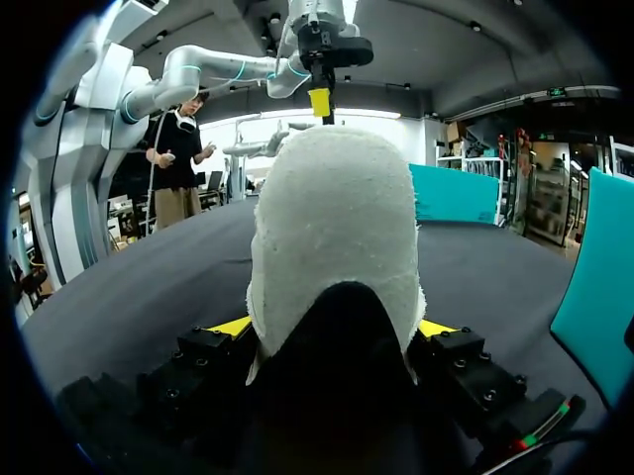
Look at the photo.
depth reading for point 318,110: 22.8 cm.
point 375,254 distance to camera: 6.3 cm.
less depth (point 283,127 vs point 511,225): Point 283,127.
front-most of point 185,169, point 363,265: Point 363,265.
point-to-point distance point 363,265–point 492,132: 376.1 cm.
